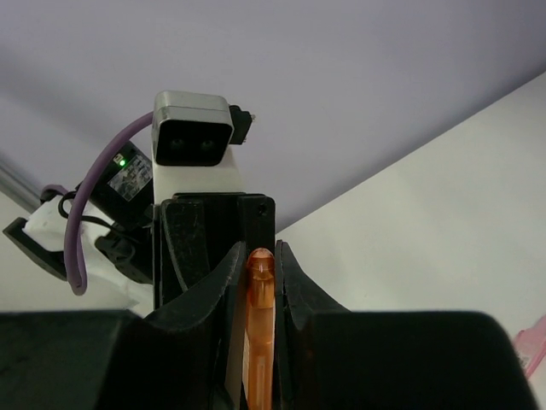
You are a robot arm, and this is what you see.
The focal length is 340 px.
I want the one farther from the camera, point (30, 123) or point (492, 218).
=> point (30, 123)
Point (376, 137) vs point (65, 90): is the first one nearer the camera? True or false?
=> false
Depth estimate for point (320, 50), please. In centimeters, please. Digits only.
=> 58
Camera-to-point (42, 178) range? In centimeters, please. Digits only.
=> 65
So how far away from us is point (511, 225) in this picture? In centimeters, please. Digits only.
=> 45
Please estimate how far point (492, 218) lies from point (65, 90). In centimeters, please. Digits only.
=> 70
